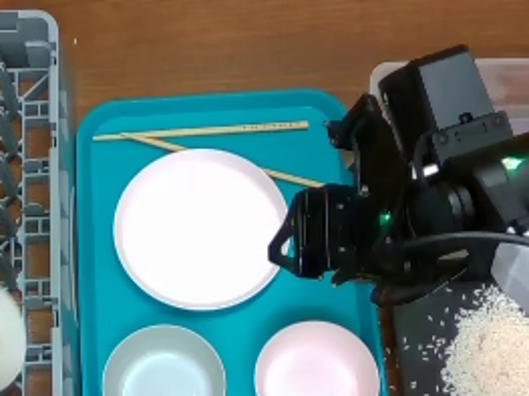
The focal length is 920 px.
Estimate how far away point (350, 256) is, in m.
0.666
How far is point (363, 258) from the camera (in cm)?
67.1
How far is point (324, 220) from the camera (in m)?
0.664
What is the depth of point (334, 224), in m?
0.664
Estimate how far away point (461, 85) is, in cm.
57.3
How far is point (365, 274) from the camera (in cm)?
67.0
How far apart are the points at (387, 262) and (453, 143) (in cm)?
11.6
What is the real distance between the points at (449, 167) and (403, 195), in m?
0.097
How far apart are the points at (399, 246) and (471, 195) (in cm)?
11.8
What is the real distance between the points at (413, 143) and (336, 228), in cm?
9.0
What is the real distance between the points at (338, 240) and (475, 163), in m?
0.156
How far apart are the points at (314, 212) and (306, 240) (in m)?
0.023
